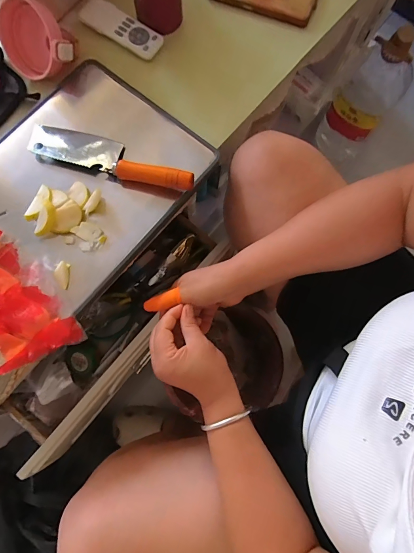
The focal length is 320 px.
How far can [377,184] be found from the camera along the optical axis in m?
0.34

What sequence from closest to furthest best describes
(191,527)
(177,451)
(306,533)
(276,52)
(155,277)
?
(306,533), (191,527), (177,451), (276,52), (155,277)

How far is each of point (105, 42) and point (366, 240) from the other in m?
0.46

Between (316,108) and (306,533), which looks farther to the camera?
(316,108)

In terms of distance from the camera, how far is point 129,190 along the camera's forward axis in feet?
1.40

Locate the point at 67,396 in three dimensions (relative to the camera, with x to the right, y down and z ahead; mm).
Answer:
(-282, 244, 627)

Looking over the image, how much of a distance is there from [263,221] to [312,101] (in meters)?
0.55

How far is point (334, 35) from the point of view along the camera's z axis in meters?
0.51

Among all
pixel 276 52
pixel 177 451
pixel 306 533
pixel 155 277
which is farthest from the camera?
pixel 155 277

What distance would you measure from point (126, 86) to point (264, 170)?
22.7 cm

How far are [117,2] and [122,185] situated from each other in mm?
321

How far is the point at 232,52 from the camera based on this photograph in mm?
475

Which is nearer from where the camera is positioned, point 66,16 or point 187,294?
point 187,294

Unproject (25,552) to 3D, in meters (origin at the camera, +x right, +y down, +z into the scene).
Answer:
(-0.368, 0.562, 0.619)

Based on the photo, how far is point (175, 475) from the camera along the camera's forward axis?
1.254ft

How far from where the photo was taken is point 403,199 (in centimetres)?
32.6

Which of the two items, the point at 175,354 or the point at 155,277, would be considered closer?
the point at 175,354

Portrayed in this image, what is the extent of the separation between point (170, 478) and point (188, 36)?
0.61 m

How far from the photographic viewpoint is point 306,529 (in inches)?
12.56

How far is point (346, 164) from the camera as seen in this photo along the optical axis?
97.3cm

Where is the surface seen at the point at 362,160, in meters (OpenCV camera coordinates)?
(0.457, -0.339, 0.949)

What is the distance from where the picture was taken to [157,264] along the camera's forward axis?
2.319ft

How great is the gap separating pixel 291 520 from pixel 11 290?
384 mm
